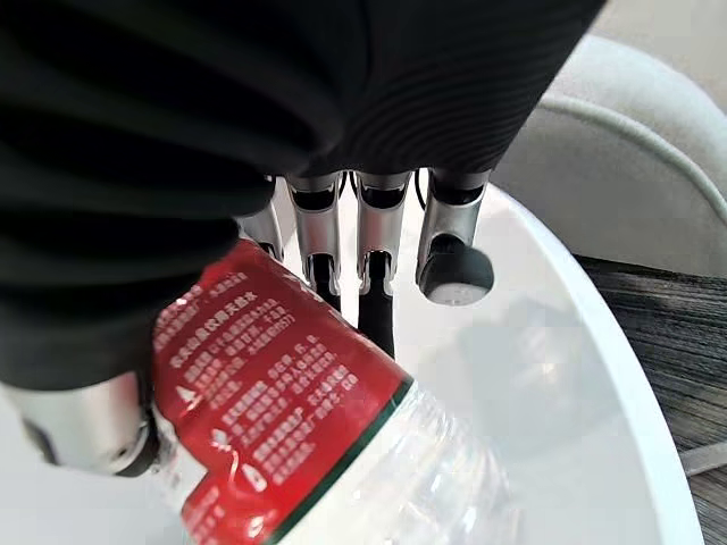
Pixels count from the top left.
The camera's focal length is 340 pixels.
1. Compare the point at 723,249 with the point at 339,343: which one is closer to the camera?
The point at 339,343.
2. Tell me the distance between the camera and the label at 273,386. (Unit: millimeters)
About 76 mm.
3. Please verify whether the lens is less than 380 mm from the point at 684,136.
Yes.
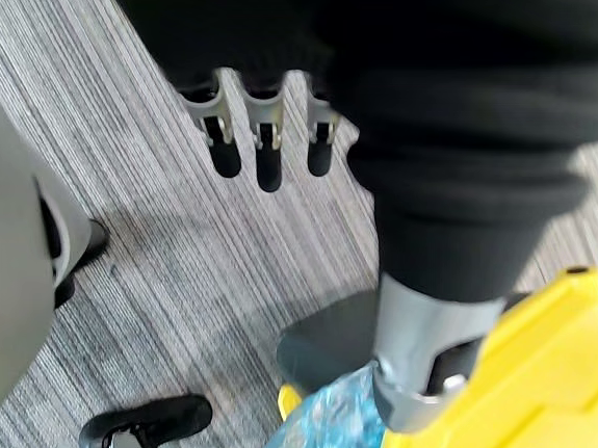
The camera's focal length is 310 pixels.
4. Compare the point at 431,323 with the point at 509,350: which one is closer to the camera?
The point at 431,323.
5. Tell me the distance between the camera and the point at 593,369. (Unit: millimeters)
About 261 mm.
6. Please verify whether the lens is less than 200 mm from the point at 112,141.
No.
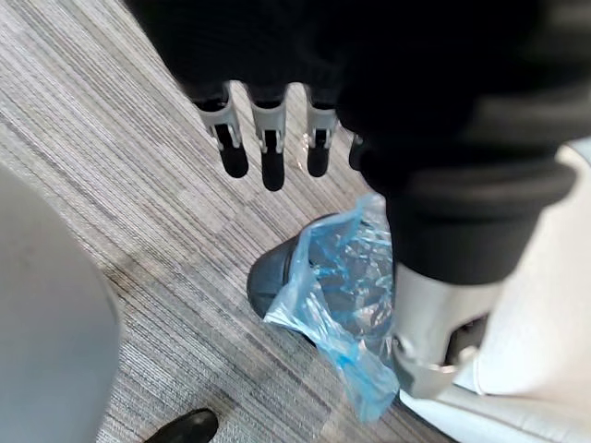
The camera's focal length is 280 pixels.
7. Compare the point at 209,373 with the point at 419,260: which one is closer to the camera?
The point at 419,260.
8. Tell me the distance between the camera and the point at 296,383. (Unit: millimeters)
About 591 mm.
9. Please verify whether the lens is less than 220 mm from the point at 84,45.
No.
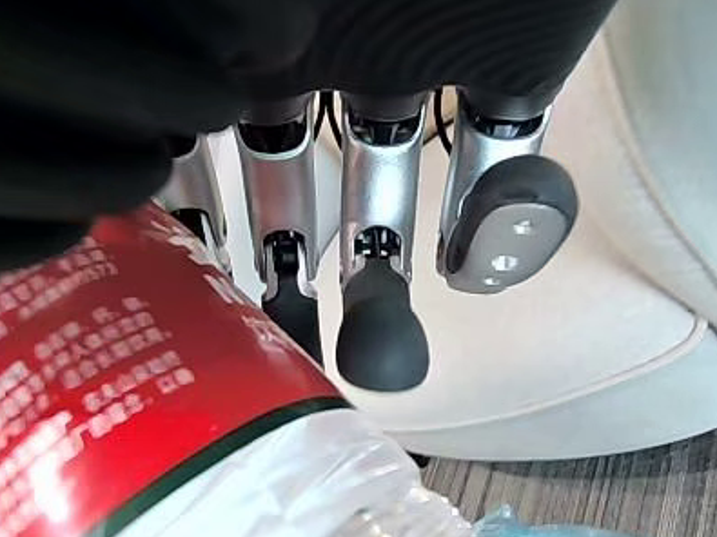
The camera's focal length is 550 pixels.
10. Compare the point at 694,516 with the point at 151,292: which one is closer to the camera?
The point at 151,292.
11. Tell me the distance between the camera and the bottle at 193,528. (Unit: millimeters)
About 62 mm.
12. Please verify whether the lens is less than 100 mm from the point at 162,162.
Yes.
